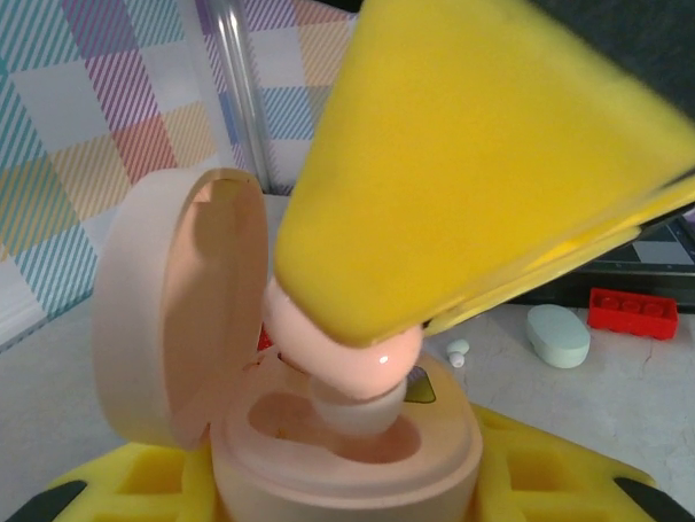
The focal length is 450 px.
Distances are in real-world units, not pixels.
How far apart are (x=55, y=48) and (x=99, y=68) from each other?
0.05m

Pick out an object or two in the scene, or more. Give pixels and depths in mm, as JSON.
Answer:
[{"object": "pink charging case", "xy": [362, 469], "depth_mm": 51}, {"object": "red brick", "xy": [632, 313], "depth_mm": 376}, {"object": "pale pink earbud", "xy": [345, 353], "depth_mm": 51}, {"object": "pale green case", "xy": [557, 336], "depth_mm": 359}]

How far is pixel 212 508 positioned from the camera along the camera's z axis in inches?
2.12

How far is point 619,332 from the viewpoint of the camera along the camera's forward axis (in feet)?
1.27

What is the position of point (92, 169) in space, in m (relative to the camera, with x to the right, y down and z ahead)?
(-0.324, -0.116, 0.565)

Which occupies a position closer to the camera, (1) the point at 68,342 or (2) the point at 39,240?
(1) the point at 68,342

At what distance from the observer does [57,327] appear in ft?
1.65

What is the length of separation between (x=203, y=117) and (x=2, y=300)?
0.39m

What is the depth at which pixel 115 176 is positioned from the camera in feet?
1.95

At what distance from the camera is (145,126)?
62.8cm

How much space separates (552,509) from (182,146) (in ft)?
2.38

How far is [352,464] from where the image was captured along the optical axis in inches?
2.06

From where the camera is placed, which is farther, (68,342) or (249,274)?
(68,342)

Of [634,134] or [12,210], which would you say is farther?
[12,210]

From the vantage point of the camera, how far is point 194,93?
700 millimetres

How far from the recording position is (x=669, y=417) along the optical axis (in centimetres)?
31.2

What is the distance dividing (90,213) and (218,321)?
0.58 m

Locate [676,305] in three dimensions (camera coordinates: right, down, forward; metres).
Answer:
(0.275, 0.038, 0.375)
